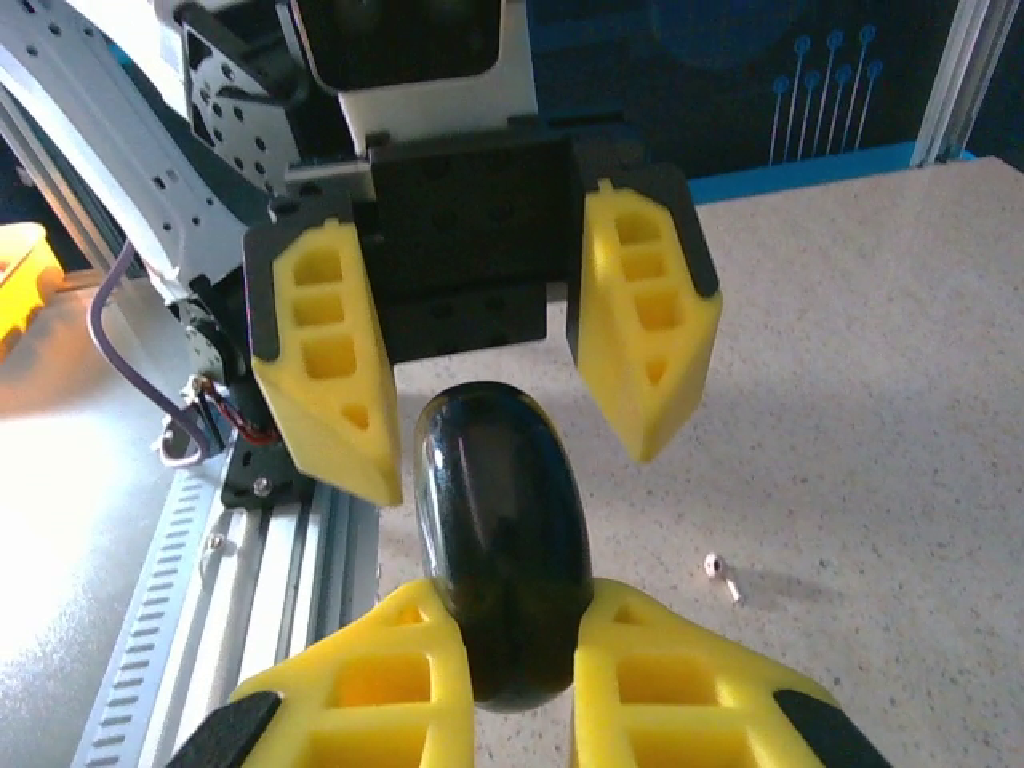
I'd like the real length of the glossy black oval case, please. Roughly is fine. I make the glossy black oval case about 4cm.
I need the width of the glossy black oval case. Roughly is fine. It measures about 2cm.
